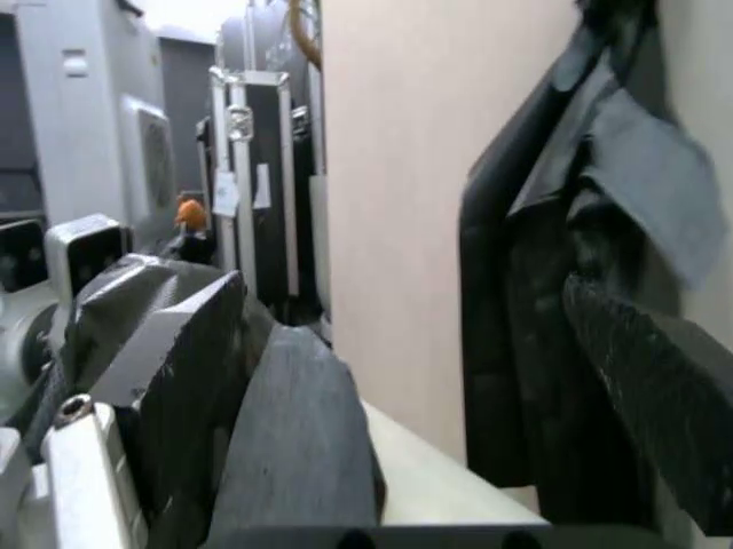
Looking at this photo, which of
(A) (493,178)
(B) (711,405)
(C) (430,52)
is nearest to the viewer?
(B) (711,405)

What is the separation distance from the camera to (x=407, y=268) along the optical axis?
62.0 cm

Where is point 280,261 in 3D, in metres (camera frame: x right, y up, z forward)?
(-0.261, 0.038, 1.238)

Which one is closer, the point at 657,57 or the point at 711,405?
the point at 711,405

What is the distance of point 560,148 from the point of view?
0.30m

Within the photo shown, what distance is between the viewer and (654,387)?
0.09 meters

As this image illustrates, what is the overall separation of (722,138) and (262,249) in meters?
1.09

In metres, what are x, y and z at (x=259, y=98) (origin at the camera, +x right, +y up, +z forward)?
(-0.306, 0.412, 1.149)

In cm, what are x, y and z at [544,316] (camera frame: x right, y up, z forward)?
(16.1, -2.6, 31.8)

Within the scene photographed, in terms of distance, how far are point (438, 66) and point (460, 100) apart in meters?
0.06

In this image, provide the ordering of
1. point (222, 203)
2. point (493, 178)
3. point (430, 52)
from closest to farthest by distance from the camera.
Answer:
point (493, 178)
point (430, 52)
point (222, 203)

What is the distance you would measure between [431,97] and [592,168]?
31.9cm

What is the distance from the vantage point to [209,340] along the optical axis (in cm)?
9.6

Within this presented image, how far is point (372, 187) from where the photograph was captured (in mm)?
690

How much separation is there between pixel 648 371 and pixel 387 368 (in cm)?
61.7

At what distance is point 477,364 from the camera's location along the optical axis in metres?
0.40

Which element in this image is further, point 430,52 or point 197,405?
point 430,52

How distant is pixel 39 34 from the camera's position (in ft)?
4.09

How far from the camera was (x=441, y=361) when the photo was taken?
56.6cm

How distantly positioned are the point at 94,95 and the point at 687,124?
1578 millimetres

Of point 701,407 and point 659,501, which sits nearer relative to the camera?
point 701,407

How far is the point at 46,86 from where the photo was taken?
50.05 inches

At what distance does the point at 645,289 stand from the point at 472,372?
0.563ft
